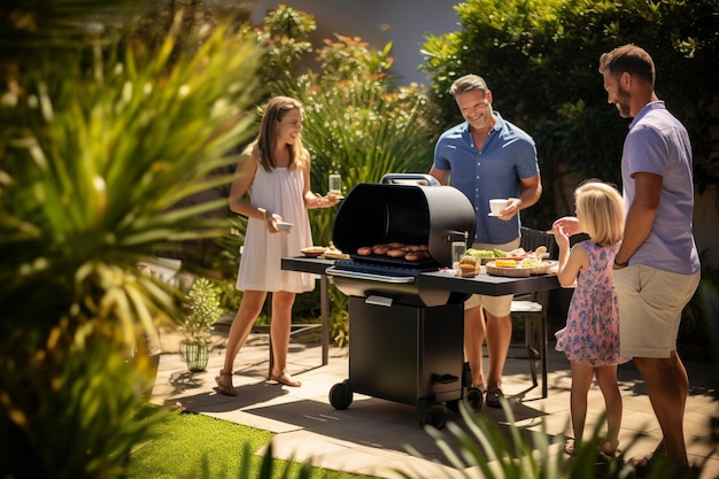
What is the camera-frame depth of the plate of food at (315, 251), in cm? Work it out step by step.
Edge pixels: (301, 253), (327, 248)
Actual size across the line of sight ≈ 15.9 cm
Size in pixels = √((327 − 301)² + (253 − 248)²) = 26 px
Focal length ≈ 1030 px
Depth = focal length × actual size ÷ size in pixels = 1030 × 15.9 ÷ 26 = 629.9 cm
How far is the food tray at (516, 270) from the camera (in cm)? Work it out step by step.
Edge pixels: (485, 268), (550, 269)
Actual size across the line of sight ≈ 33.2 cm
Size in pixels = √((550 − 485)² + (269 − 268)²) = 65 px
Depth = focal length × actual size ÷ size in pixels = 1030 × 33.2 ÷ 65 = 526.1 cm
